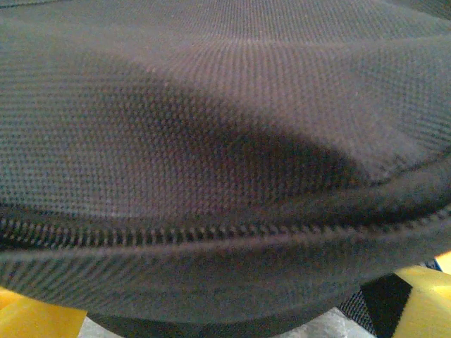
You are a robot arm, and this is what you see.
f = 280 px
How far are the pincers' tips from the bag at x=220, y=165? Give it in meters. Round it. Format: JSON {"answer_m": 0.05}
